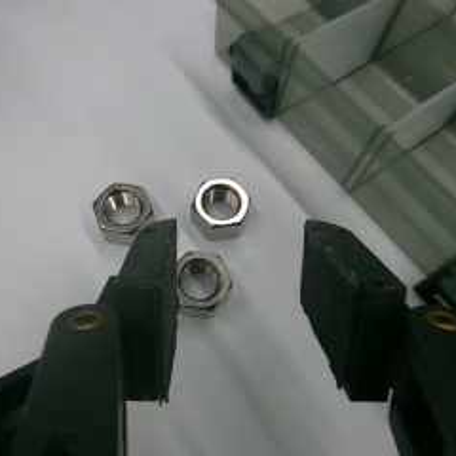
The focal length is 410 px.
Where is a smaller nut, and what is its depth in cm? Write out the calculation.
Position in the image: (122, 223)
Edges: (97, 222), (151, 204)
Size in the image = √((151 - 97)² + (222 - 204)²) = 57 px
Physical size ≈ 2.1 cm
Distance = focal length · physical size / size in the image = 410 · 2.1 / 57 = 15.1 cm
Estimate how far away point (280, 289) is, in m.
0.157
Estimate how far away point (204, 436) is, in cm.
13.5
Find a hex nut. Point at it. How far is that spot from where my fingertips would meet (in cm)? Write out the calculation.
Where the fingertips would meet: pixel (239, 251), depth ≈ 11.2 cm
Hex nut: pixel (219, 190), depth ≈ 16.4 cm
Forward = object depth - fingertip depth = 16.4 - 11.2 = 5.2 cm
Right of the fingertips ≈ -0.4 cm
Down from the fingertips ≈ -2.1 cm
Total distance = √(forward² + right² + down²) = √(5.2² + (-0.4)² + (-2.1)²) = 5.6 cm
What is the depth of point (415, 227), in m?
0.150
